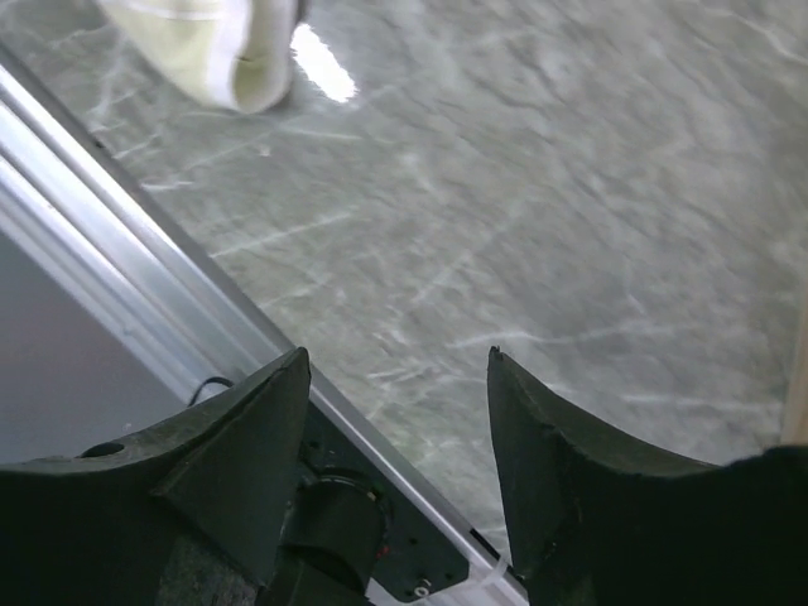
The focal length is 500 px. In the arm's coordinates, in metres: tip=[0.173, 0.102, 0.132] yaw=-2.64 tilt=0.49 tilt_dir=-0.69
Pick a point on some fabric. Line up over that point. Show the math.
Fabric: pixel (222, 49)
Spot straight below the gripper: (453, 239)
Error right in the picture ≈ -0.099 m
Error up in the picture ≈ 0.091 m
Picture right, in the arm's axes = (cos(yaw), sin(yaw)) = (cos(-2.64), sin(-2.64)) = (-0.877, -0.481)
Picture up, in the arm's axes = (-sin(yaw), cos(yaw)) = (0.481, -0.877)
Move = error right * picture right + error up * picture up = -0.099 * (-0.877, -0.481) + 0.091 * (0.481, -0.877) = (0.131, -0.032) m
New position = tip + move = (0.173, 0.102) + (0.131, -0.032) = (0.304, 0.070) m
Length of the move = sqrt(0.131^2 + (-0.032)^2) = 0.135 m
Already lined up (within 0.02 m)? 0.135 >= 0.02, so no
